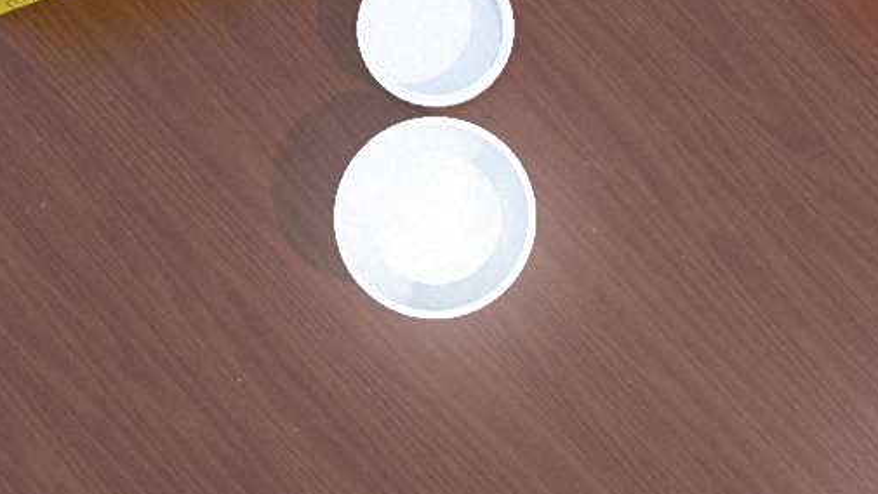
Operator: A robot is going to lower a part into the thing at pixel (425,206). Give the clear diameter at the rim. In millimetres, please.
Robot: 79 millimeters
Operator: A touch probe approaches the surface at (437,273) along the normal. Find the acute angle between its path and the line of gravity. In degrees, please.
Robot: 1°
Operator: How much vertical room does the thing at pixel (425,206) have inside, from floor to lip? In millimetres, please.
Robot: 14 millimeters
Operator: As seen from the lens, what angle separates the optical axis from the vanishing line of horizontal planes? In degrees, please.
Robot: 89°
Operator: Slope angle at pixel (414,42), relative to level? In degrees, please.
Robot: 0°
